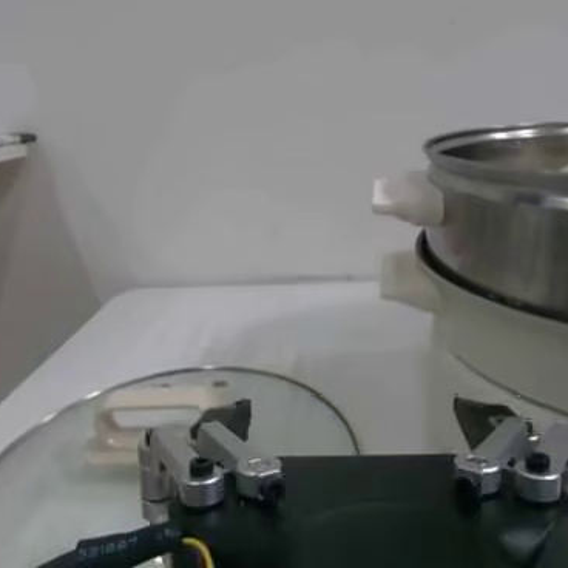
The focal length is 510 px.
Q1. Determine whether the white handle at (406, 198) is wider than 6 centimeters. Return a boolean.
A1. false

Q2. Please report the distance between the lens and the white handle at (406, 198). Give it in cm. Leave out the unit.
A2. 32.2

